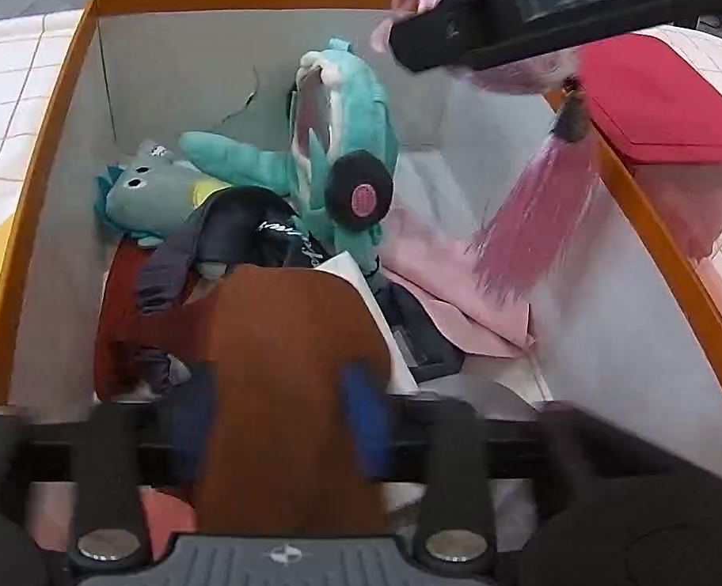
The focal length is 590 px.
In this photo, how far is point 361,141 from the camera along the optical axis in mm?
243

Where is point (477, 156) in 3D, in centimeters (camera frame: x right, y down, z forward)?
(6.7, -7.6, 32.6)

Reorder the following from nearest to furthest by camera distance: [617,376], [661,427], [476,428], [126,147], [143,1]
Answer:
[476,428], [661,427], [617,376], [143,1], [126,147]

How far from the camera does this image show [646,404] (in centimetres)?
21.0

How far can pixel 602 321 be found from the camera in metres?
0.23

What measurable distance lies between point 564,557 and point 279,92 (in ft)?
1.01

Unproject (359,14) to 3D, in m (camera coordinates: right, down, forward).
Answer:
(0.002, -0.150, 0.297)

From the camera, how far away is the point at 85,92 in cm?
24.8

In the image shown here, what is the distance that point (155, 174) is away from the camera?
281 millimetres

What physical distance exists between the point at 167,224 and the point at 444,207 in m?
0.16

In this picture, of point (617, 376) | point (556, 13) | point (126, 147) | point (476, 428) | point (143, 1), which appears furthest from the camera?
point (126, 147)

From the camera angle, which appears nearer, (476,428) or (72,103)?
(476,428)

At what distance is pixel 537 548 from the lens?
0.06 metres

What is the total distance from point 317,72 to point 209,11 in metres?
0.08

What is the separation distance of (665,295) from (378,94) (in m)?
0.15

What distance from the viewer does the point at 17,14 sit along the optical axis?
1.26 m

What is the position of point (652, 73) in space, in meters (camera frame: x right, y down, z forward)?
(0.161, -0.112, 0.275)

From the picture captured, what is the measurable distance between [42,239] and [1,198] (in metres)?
0.18

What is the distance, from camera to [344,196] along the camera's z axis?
23.7cm

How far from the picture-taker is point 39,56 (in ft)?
1.33

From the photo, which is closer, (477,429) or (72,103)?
(477,429)

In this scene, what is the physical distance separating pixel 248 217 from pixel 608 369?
17.7cm

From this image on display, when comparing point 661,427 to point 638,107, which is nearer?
point 661,427
